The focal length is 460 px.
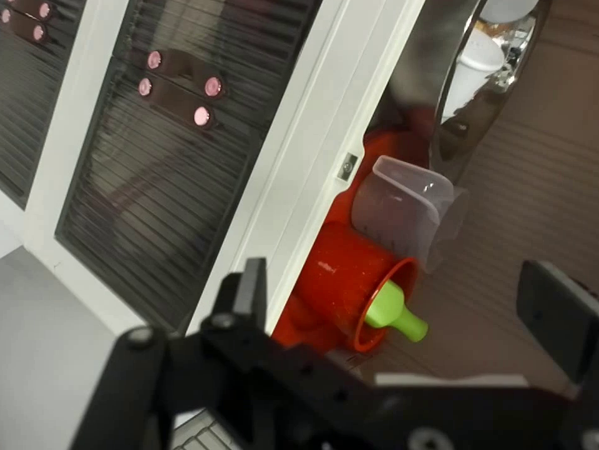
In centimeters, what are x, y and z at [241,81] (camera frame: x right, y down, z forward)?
(-4.5, -11.0, 35.3)

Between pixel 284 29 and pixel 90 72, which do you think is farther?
pixel 90 72

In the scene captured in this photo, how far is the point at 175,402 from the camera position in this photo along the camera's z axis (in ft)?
0.372

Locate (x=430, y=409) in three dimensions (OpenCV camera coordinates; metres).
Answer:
(0.025, 0.035, 0.088)

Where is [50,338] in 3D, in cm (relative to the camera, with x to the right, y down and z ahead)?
(-53.3, 24.3, 98.9)

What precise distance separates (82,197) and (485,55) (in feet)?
1.289

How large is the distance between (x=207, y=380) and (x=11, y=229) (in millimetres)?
512

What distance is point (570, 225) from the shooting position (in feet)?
1.595

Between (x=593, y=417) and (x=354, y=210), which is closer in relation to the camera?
(x=593, y=417)

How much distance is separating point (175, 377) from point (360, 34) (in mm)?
249

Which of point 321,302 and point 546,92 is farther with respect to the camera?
point 546,92

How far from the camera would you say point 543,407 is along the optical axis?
8.9 centimetres

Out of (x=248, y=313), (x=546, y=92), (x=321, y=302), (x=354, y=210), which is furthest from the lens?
(x=546, y=92)

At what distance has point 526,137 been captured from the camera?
1.683 feet

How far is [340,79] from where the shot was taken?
297 mm

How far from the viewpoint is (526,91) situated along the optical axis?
0.515 meters

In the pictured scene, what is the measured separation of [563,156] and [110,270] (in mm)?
485

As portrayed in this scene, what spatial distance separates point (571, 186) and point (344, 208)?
25.8 cm

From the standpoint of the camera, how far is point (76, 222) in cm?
47.2

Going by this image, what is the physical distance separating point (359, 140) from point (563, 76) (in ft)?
1.090

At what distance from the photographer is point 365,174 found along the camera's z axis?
42.2 centimetres

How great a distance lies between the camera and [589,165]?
480 mm

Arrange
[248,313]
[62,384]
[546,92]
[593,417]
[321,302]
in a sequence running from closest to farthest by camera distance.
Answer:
[593,417], [248,313], [321,302], [546,92], [62,384]
